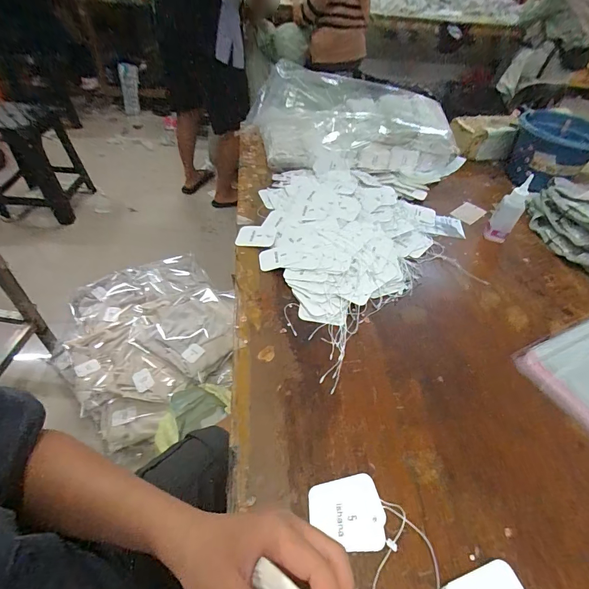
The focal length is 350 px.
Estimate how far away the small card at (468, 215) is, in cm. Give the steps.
Edge pixels: (450, 214), (486, 212)
Physical size: about 8.0 cm
Apparent size = sqrt((486 - 450)^2 + (214 - 212)^2) = 36 px
Depth = focal length * physical size / apparent size = 350 * 8.0 / 36 = 77.8 cm
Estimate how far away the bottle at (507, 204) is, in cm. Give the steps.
Edge pixels: (533, 174), (489, 240)
Physical size: about 15.0 cm
Apparent size = sqrt((533 - 489)^2 + (240 - 174)^2) = 79 px
Depth = focal length * physical size / apparent size = 350 * 15.0 / 79 = 66.5 cm
